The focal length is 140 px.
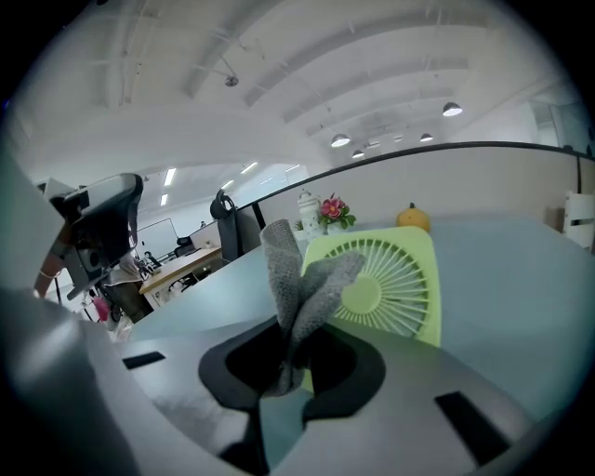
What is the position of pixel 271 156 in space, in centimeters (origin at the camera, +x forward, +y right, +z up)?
(310.4, -64.5, 211.5)

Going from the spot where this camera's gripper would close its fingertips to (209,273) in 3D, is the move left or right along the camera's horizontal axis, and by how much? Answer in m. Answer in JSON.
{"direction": "left", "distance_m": 0.724}

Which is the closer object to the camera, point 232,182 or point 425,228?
point 425,228

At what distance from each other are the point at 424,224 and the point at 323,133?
5684 millimetres

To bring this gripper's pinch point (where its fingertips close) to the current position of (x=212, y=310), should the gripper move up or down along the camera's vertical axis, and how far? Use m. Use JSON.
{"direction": "down", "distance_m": 0.110}

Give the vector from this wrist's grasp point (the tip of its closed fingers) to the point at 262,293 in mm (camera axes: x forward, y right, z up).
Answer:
(200, -75, -65)

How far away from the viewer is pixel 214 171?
4113 millimetres

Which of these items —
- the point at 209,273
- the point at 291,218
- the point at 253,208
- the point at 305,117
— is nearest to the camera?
the point at 291,218

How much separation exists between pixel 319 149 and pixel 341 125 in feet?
4.22

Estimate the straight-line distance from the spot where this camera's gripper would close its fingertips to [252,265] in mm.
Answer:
418

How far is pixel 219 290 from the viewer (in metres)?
0.37

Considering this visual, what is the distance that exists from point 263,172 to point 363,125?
14.377ft

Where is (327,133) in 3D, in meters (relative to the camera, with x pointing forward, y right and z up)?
(4.379, 1.102, 4.058)

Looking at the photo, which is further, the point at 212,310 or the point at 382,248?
the point at 212,310

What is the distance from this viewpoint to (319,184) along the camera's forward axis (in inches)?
22.83

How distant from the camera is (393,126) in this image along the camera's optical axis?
3.60 metres

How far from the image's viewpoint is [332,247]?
152mm

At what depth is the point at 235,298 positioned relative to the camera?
1.018ft

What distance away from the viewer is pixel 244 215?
2.972 ft

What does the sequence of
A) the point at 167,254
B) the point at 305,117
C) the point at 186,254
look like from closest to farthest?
the point at 186,254 → the point at 167,254 → the point at 305,117

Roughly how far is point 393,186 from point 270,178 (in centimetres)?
567.5

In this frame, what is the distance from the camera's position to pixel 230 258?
2.922 feet

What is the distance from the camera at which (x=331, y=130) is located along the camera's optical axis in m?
4.23

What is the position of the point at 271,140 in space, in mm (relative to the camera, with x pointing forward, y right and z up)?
(3045, -683, 2564)

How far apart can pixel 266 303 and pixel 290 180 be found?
5.54m

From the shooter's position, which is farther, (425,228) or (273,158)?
(273,158)

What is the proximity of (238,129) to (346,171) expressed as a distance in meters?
3.10
